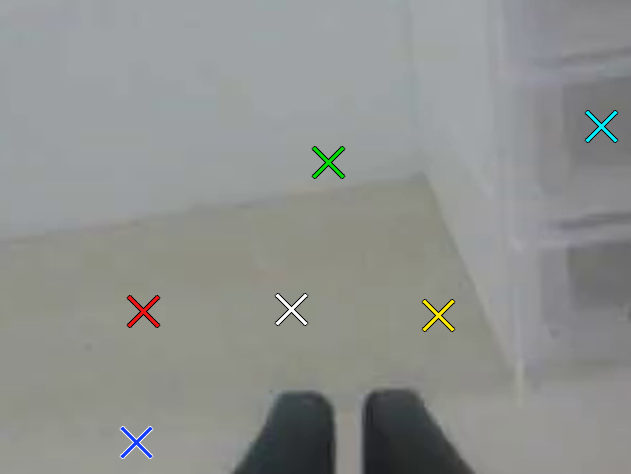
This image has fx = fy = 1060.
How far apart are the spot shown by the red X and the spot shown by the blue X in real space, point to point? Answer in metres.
My estimate is 0.115 metres.
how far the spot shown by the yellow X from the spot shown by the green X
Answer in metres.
0.195 metres
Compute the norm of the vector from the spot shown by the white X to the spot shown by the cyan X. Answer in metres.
~0.178 metres
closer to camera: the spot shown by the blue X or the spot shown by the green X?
The spot shown by the blue X is closest.
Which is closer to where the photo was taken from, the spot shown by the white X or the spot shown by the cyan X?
Pretty sure it's the spot shown by the cyan X.
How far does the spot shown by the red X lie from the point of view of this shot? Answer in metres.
It's about 0.545 metres away.
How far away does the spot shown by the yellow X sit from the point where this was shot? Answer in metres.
Its depth is about 0.501 metres.
